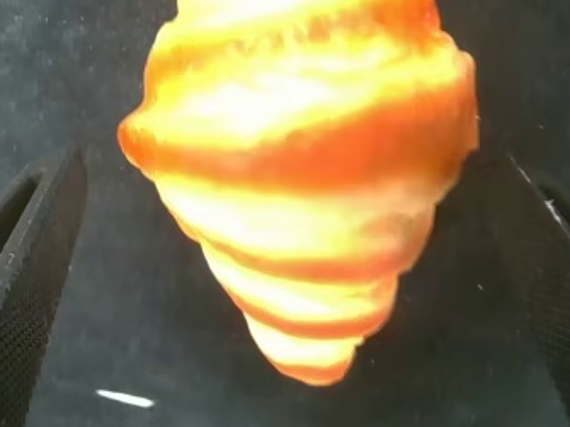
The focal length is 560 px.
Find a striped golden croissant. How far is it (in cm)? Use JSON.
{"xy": [300, 133], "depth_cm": 10.9}
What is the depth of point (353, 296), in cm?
13.7
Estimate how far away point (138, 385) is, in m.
0.204
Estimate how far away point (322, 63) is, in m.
0.107
